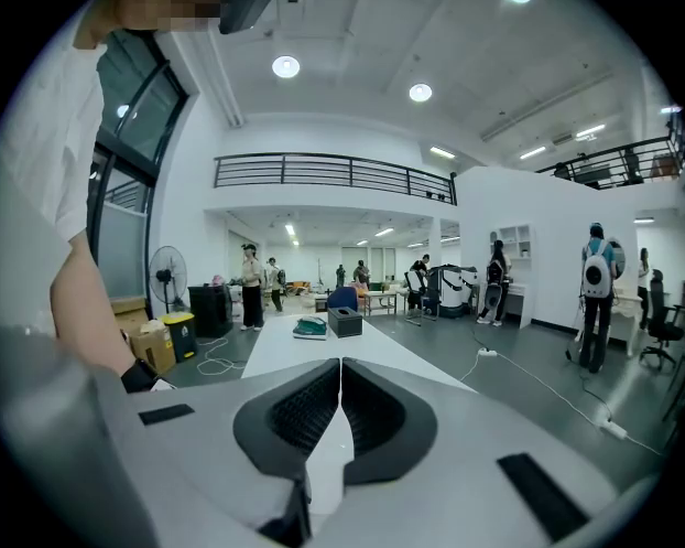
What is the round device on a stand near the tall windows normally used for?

It is a fan, used to move air and keep people cool.

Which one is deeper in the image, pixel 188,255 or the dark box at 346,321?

Pixel 188,255 is farther.

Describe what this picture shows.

A fisheye view from a gripper over a white table shows a large white-walled indoor space with an upper railing, where several people are standing, some of them wearing backpack-like gear.

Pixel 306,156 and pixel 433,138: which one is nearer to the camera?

I'd say pixel 306,156.

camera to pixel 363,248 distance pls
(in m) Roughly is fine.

The depth is 6.3 metres.

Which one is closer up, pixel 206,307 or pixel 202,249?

Pixel 206,307, by the look of it.

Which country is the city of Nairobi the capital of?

Kenya

